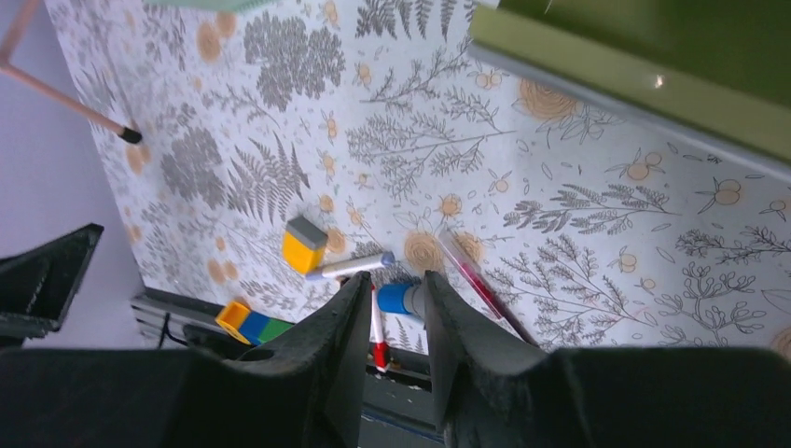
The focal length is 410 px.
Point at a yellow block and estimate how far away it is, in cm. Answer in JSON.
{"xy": [231, 316], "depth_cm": 54.2}
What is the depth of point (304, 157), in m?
0.41
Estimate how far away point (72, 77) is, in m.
0.64
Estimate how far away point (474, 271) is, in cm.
33.2
